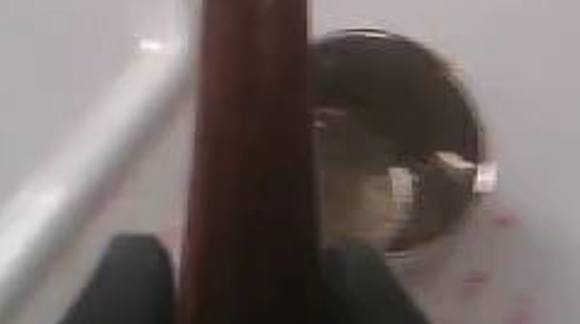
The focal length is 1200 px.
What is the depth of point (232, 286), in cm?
10.4
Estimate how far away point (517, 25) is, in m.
0.446
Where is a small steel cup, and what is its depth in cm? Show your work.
Position in the image: (405, 171)
Opposite edges: (395, 34), (412, 253)
Span in the image = sqrt((412 - 395)**2 + (253 - 34)**2) = 220 px
Real span ~ 6.4 cm
Depth = focal length * real span / span in the image = 1200 * 6.4 / 220 = 34.9 cm
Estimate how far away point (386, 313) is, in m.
0.098
